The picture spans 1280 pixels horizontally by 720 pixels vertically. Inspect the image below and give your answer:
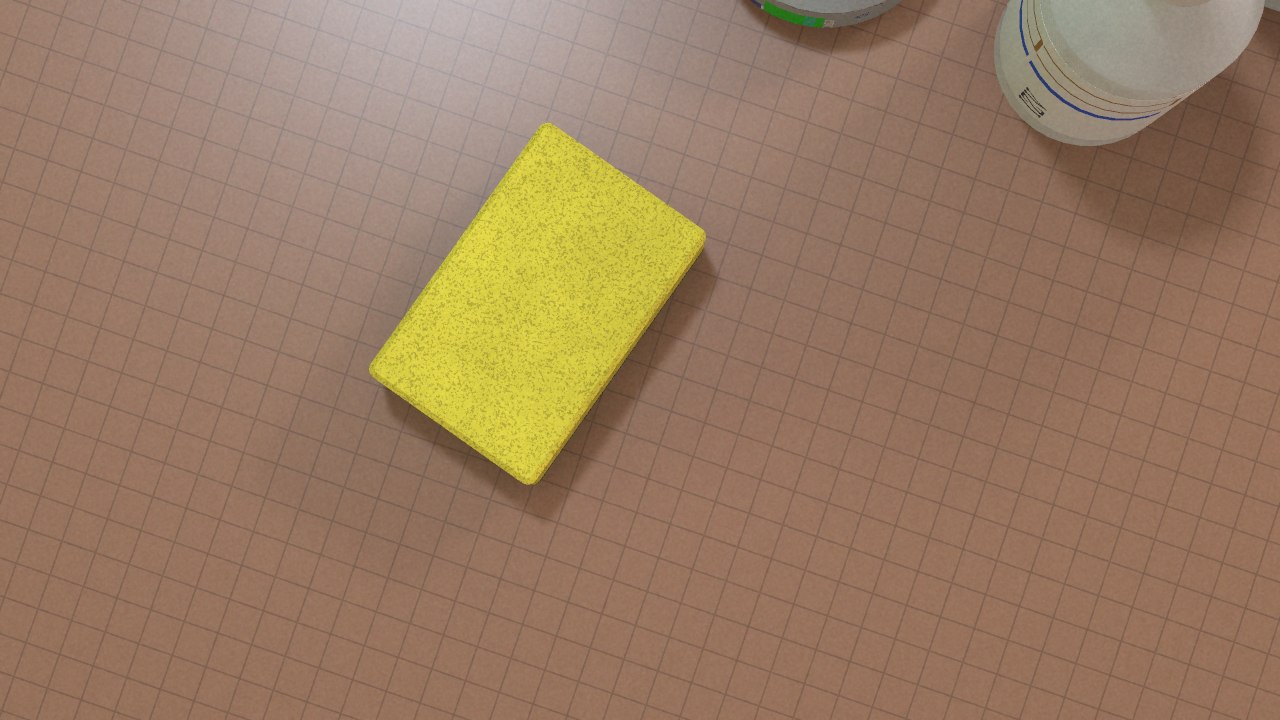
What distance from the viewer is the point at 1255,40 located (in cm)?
87.5

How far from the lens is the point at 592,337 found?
0.831 meters

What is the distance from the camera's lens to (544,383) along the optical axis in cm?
83.0

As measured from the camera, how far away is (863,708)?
2.832ft

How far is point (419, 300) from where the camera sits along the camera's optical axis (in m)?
0.832

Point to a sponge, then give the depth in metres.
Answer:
(538,304), 0.831 metres

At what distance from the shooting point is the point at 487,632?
865 millimetres

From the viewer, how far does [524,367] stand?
83.0cm

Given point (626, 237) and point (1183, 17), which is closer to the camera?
point (1183, 17)

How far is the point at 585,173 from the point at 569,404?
0.079 metres

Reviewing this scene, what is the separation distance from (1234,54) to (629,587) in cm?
27.9

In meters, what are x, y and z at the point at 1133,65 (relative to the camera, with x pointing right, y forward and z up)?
(0.150, 0.746, 0.090)

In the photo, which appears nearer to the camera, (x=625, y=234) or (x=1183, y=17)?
(x=1183, y=17)

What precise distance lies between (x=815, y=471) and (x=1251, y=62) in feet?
0.700

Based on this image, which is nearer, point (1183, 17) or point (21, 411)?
point (1183, 17)

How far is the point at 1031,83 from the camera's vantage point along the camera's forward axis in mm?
826

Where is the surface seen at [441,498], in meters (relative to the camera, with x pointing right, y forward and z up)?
(-0.070, 0.867, -0.049)

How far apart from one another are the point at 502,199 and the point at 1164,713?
0.294m
